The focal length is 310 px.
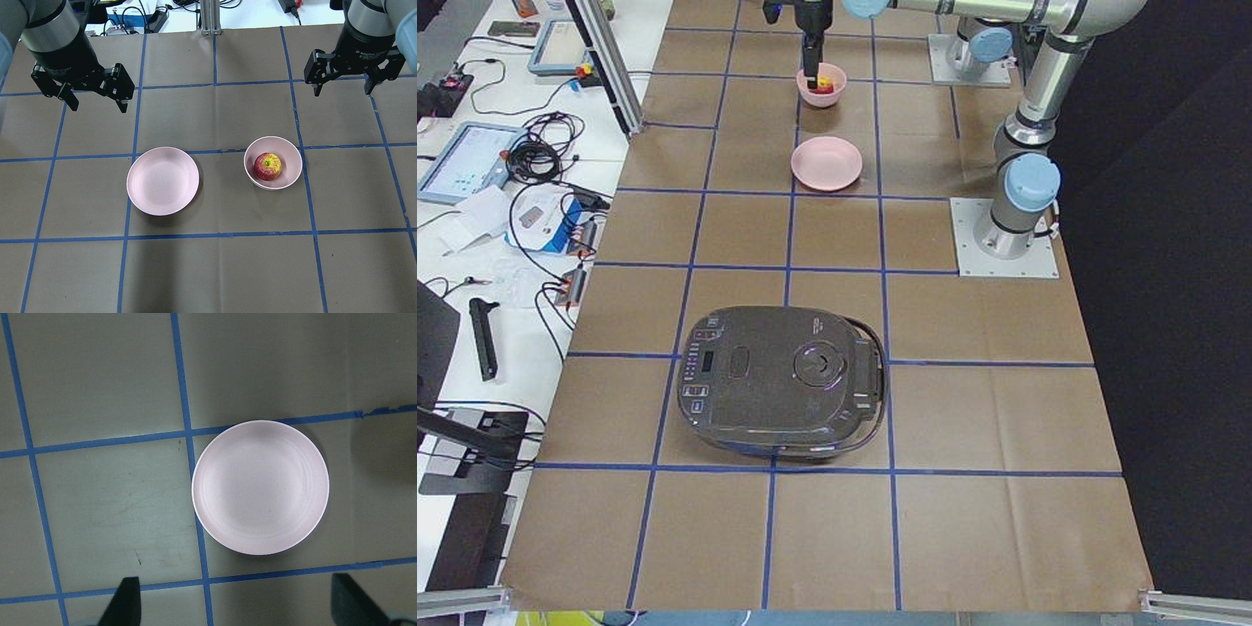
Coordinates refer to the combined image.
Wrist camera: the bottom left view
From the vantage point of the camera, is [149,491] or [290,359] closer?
[290,359]

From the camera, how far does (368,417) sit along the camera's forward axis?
0.460m

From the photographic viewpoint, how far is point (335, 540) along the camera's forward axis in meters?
0.492

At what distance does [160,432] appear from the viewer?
0.470 m

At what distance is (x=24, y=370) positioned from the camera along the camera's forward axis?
45.9 centimetres

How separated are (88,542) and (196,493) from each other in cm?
19.5

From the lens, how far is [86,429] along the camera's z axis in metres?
0.471

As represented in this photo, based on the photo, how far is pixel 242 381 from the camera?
45.6cm

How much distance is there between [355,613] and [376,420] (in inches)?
16.09

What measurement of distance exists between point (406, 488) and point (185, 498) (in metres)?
0.341

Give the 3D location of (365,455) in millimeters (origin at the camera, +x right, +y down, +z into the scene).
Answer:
(237, -21, 470)

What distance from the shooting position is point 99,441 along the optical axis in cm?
47.4

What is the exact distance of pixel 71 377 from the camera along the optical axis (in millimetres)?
459

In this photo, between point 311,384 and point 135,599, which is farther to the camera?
point 311,384

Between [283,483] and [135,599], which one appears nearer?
[135,599]

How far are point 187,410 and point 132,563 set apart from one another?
26.1 centimetres

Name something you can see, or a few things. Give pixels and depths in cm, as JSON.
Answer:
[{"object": "plate", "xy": [261, 486], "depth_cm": 47.7}]

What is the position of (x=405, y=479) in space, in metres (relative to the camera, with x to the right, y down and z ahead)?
(0.302, 0.014, 0.475)
